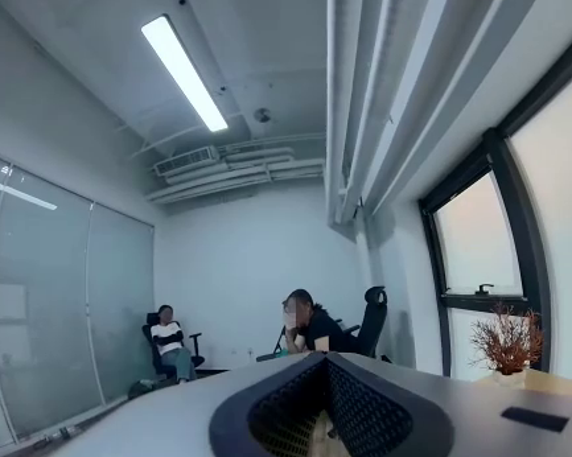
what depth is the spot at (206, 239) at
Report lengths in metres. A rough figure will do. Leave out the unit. 2.96
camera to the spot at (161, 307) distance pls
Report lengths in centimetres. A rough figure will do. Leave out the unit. 225
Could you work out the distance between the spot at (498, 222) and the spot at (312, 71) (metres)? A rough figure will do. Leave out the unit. 2.12
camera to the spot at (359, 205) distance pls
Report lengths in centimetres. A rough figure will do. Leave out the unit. 219
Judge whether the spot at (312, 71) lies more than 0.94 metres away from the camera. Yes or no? Yes
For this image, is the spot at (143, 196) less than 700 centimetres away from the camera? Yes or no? Yes
